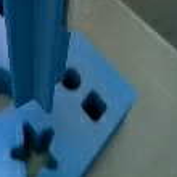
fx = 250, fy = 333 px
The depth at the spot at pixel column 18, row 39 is 12.9 cm.
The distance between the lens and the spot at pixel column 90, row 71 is 29.0 cm.
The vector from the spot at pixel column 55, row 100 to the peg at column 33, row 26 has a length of 14.5 cm.
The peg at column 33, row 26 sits 12.8 cm from the camera.
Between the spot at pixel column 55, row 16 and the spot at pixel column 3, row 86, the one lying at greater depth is the spot at pixel column 3, row 86.
